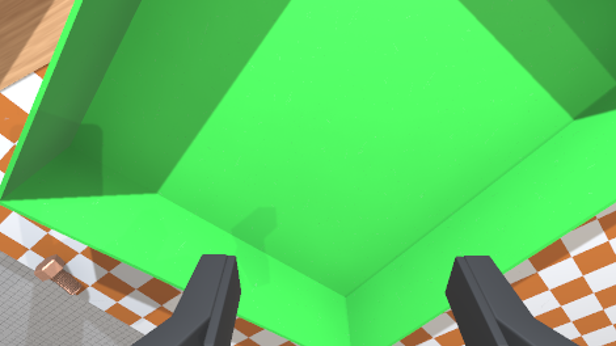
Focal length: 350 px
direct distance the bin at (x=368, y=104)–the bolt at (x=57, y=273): 0.254 metres
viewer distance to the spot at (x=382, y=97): 0.190 metres
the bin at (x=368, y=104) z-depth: 0.192 metres
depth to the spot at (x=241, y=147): 0.208 metres
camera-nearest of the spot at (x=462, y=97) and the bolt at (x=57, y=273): the spot at (x=462, y=97)
